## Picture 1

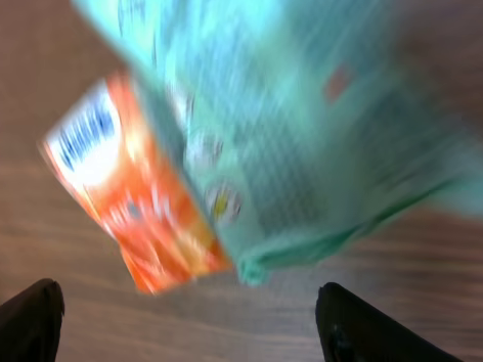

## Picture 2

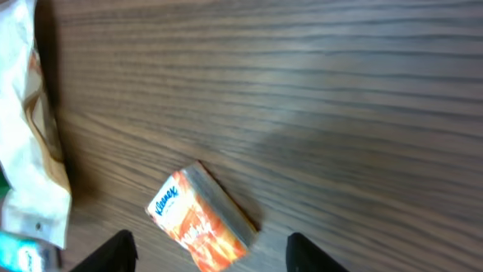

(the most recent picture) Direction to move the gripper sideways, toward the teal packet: left.
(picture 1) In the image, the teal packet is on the right.
